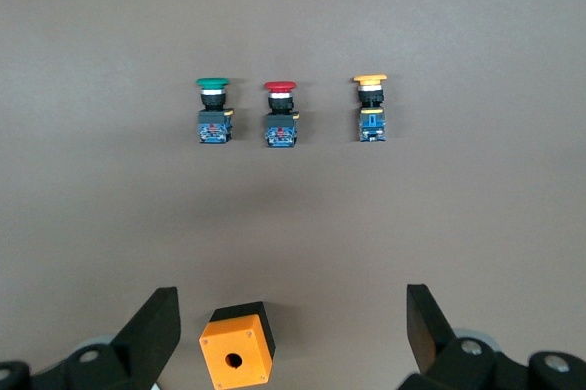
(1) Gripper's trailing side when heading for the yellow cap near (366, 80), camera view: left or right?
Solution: Left
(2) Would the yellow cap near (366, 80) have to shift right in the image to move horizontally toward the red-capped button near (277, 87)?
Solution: No
